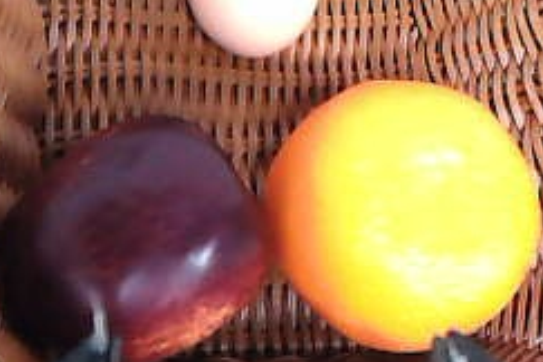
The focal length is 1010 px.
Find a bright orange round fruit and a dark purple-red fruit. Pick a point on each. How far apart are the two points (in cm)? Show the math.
Bright orange round fruit: at (403, 202), depth ≈ 26.5 cm
Dark purple-red fruit: at (139, 229), depth ≈ 24.4 cm
Gap in the image plane ≈ 6.6 cm
Depth gap = 26.5 − 24.4 = 2.1 cm
Total distance = √(gap in the image plane² + depth gap²) = √(6.6² + 2.1²) = 6.9 cm
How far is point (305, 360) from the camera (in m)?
0.304
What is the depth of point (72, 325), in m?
0.246
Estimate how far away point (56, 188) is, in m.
0.250
